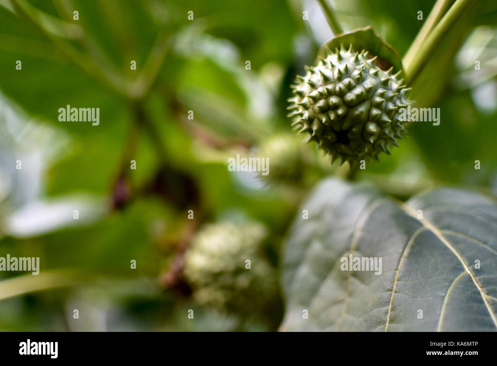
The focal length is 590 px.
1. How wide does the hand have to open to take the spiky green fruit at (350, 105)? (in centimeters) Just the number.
3.6
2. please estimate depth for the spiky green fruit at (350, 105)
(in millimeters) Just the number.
177
